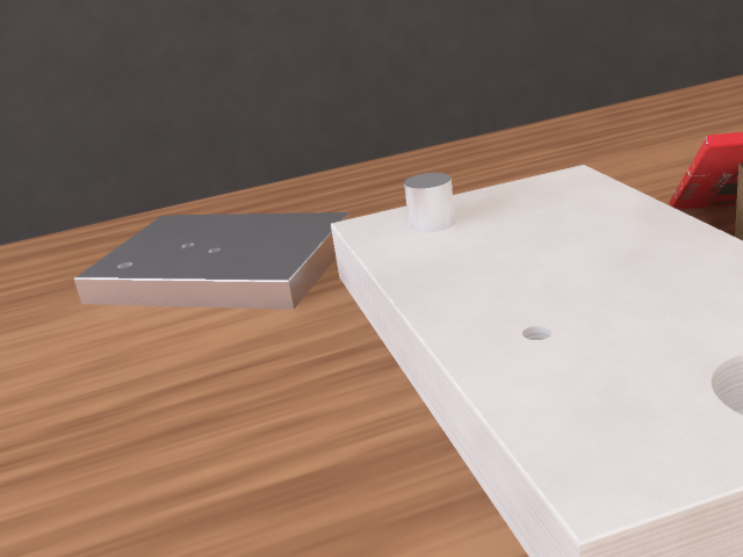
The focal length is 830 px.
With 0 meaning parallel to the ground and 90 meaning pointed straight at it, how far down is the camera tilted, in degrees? Around 25 degrees.
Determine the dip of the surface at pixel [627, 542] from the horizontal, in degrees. Around 90 degrees.
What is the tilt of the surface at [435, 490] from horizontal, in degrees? Around 0 degrees.
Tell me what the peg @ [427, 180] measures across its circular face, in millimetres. Around 18 mm.
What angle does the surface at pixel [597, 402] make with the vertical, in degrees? Around 90 degrees.
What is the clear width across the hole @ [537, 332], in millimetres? Around 9 mm.
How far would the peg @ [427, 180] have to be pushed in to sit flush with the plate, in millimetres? Around 18 mm.
